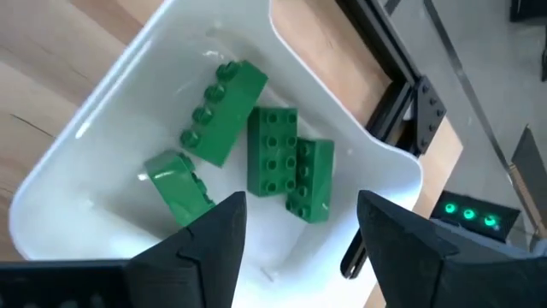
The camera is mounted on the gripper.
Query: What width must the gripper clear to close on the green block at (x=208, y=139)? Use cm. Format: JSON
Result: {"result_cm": 2.9}
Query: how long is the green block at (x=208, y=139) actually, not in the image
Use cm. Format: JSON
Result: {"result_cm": 6.4}
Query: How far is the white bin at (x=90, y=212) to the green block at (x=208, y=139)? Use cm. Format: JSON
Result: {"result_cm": 8.9}
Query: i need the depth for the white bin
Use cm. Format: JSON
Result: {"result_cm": 17.1}
